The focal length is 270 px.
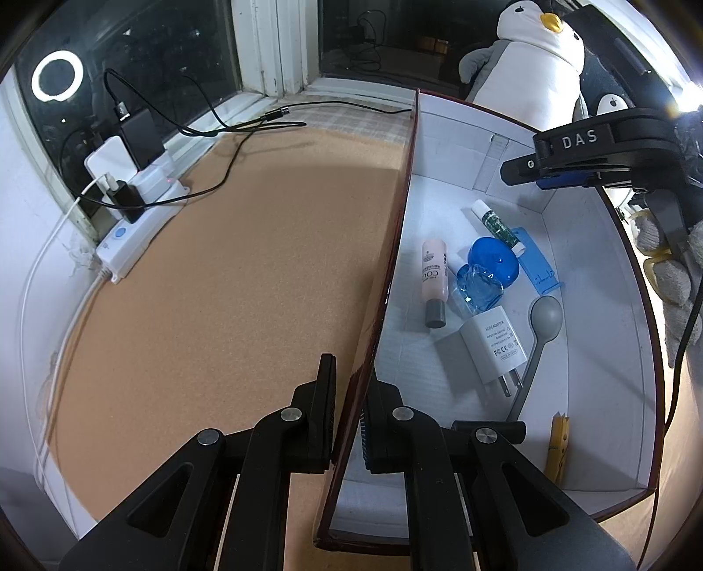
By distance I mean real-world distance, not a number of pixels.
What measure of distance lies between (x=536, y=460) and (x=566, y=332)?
0.120 metres

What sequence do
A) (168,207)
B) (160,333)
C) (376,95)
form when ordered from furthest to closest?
(376,95)
(168,207)
(160,333)

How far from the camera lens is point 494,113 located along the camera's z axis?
0.186 meters

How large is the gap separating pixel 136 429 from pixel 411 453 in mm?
206

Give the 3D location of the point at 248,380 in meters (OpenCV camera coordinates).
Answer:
(-0.067, 0.061, 0.170)

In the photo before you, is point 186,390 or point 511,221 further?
point 511,221

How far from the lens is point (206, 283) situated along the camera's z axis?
0.206 metres

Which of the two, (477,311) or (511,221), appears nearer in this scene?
(477,311)

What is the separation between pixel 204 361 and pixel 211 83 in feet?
1.427

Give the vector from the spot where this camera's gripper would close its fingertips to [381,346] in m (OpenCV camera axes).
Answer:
(0.024, 0.003, 0.052)

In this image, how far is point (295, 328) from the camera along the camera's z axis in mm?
190

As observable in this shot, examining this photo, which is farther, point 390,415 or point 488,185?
point 488,185

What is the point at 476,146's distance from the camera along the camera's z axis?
226 millimetres

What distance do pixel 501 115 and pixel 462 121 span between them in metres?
0.041

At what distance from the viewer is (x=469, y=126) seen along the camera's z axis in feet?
0.686

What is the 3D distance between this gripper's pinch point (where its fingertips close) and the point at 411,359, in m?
0.067

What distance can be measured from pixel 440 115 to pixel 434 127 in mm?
15

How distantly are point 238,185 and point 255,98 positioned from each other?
0.266m

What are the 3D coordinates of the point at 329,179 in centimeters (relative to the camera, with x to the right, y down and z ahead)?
(-1.8, -12.0, 27.1)

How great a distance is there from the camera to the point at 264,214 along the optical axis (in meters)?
0.244

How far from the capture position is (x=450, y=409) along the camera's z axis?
161 mm

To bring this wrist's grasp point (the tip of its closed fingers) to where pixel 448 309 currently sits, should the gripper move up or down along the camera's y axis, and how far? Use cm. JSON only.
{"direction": "up", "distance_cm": 2.1}

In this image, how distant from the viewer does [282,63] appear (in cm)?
35.0

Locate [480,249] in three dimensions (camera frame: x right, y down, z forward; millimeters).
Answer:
(115, -37, 211)

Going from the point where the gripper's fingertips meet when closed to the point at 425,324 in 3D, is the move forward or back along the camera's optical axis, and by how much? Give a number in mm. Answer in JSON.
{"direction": "forward", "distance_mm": 53}

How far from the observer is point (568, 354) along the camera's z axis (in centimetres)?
17.6

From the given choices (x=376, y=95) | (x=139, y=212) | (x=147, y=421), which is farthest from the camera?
(x=376, y=95)
